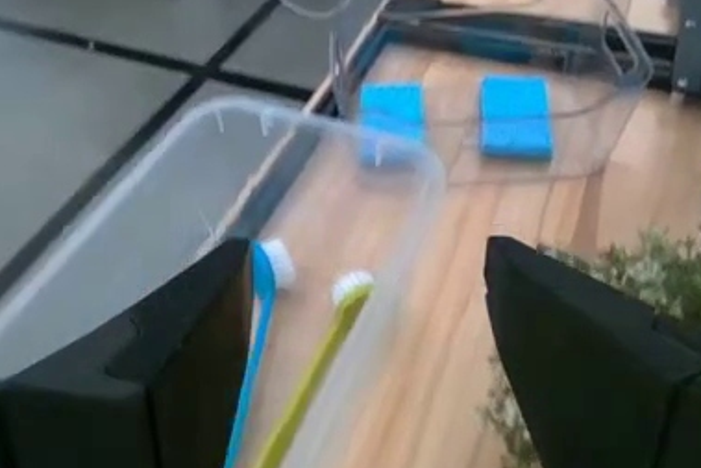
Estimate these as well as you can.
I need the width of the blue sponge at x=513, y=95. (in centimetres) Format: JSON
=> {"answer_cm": 5.8}
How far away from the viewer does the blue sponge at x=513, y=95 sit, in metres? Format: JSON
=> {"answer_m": 0.591}
